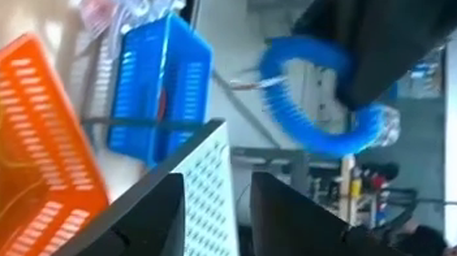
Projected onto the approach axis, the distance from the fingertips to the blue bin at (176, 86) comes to 0.393 m.
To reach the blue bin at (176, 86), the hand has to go left.
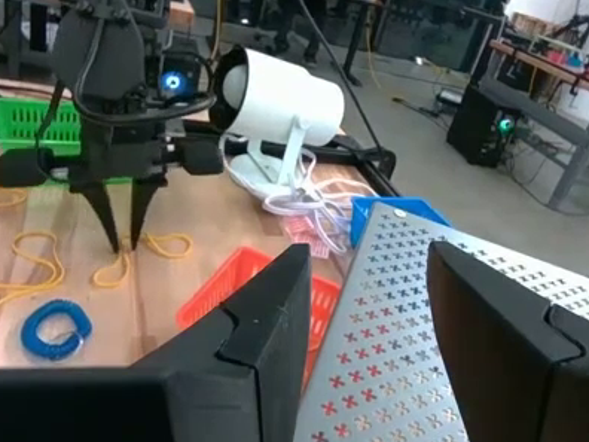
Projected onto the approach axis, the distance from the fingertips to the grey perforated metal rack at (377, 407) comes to 0.086 m.
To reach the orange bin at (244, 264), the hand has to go left.
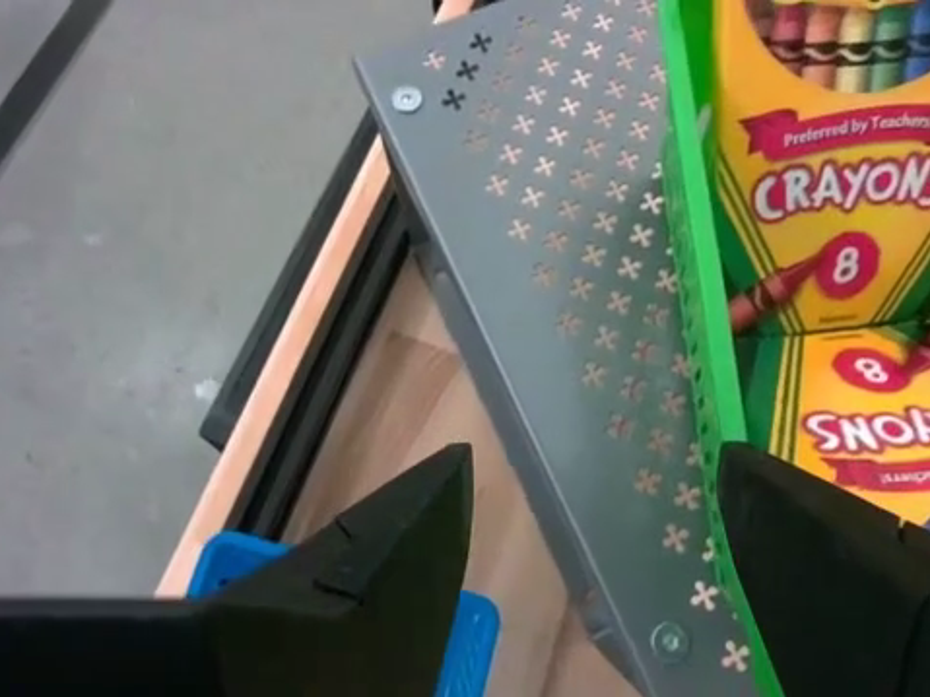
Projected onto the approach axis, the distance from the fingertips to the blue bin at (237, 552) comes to 0.097 m.
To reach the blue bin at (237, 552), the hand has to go left.
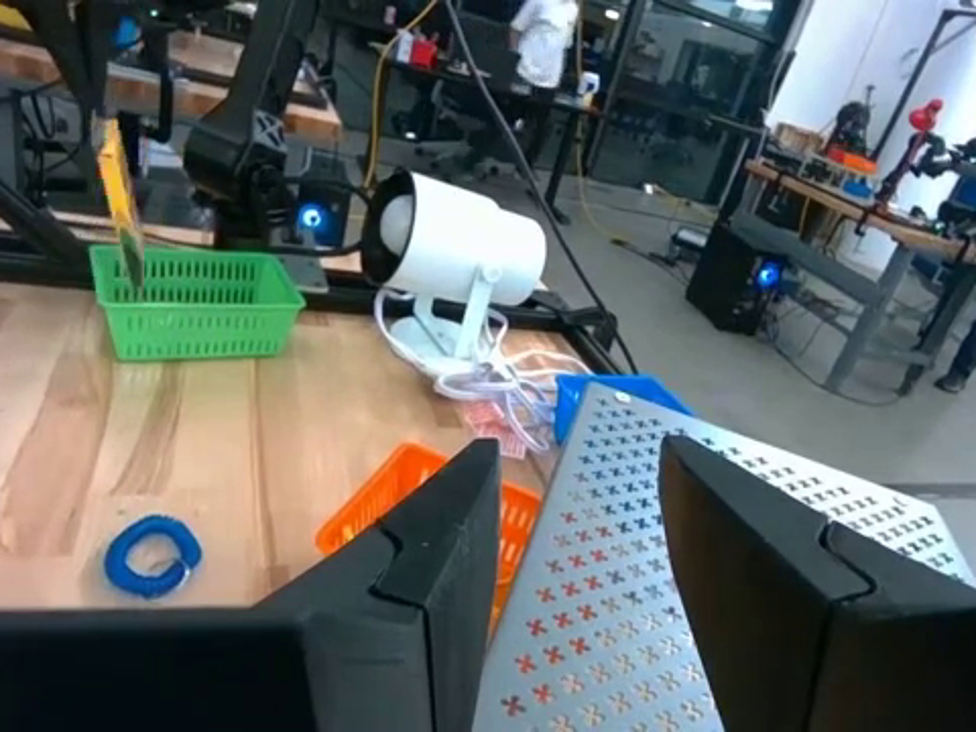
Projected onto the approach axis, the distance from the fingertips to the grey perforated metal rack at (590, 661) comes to 0.086 m.
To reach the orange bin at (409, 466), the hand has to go left.
